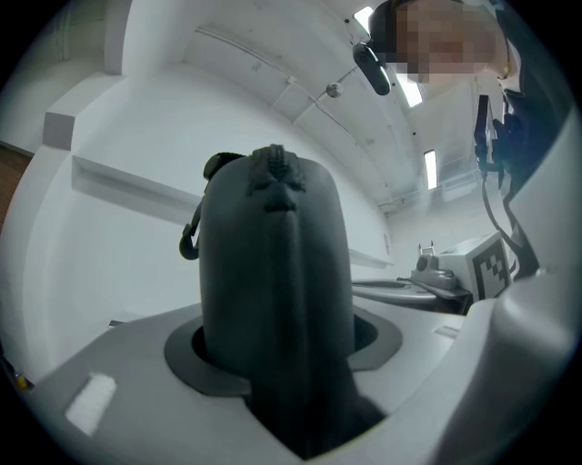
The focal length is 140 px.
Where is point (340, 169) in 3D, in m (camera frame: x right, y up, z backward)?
(0.934, 1.137, -2.296)

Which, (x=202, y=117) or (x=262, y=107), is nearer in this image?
(x=202, y=117)

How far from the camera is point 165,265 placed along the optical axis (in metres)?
0.626

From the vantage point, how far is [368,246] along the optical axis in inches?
87.73

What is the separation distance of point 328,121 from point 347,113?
0.291 m

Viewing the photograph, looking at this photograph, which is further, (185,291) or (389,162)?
(389,162)

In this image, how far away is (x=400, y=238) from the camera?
10.938ft

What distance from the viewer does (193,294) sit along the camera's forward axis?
2.255ft

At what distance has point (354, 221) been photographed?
205.1cm

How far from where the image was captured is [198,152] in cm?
76.2

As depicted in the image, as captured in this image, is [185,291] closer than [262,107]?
Yes

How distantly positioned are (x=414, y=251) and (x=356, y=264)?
240.1 centimetres

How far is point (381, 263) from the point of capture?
275.5 cm

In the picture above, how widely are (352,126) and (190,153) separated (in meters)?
2.126

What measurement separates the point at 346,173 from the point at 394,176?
3.826ft

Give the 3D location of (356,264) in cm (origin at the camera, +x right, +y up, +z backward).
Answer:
(105.1, -52.7, -200.9)

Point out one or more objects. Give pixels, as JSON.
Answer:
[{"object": "case", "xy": [272, 272]}, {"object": "small clip", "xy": [187, 237]}]

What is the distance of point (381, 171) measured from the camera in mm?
2385
